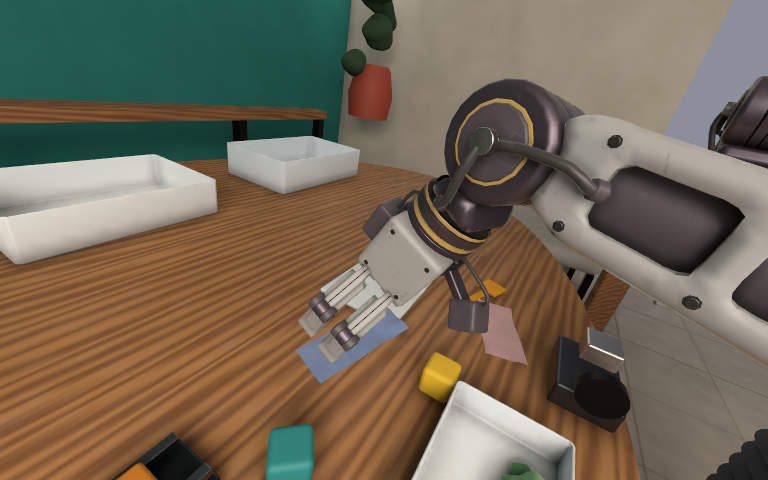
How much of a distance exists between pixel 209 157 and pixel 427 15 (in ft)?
6.260

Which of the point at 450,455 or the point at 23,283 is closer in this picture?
the point at 450,455

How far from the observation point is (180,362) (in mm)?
478

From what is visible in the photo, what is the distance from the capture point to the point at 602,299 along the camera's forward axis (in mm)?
1247

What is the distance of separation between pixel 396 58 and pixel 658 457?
291.7 centimetres

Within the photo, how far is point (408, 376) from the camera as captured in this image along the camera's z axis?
52.4 cm

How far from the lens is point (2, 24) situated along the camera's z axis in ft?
3.906

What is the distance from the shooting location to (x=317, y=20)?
2442 millimetres

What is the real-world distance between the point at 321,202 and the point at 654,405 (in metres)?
1.818

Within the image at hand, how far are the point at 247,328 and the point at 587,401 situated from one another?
0.547 m

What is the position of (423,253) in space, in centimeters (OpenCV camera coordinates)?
(2.9, 1.0, 23.2)

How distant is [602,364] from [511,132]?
506mm

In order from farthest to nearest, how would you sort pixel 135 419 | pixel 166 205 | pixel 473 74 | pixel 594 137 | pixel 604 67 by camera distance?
pixel 473 74
pixel 604 67
pixel 166 205
pixel 135 419
pixel 594 137

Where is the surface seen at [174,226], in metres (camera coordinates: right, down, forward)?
(-0.543, -0.035, 0.828)

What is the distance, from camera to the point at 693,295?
0.427 feet

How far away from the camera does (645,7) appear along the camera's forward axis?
1.852 m

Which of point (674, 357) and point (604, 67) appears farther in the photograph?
point (604, 67)

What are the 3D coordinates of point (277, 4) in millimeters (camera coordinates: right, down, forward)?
(-704, -1558, 2113)

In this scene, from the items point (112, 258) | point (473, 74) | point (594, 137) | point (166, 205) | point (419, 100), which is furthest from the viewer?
point (419, 100)

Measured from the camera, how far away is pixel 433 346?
0.595 meters

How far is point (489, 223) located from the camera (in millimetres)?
227

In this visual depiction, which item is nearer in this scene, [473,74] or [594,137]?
[594,137]

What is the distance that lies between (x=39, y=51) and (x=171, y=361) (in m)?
1.647
